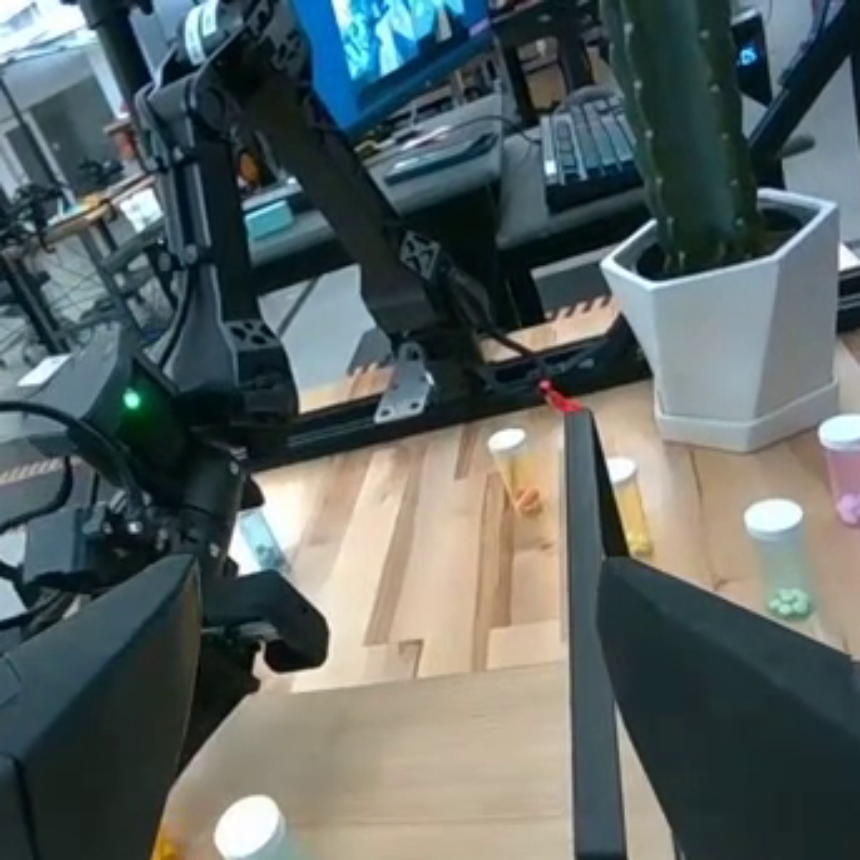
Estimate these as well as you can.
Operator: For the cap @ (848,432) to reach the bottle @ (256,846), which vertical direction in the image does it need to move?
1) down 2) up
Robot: 1
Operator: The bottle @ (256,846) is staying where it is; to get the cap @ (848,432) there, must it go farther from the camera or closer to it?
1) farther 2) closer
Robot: 2
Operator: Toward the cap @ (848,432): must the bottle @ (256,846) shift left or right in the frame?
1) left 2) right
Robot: 2
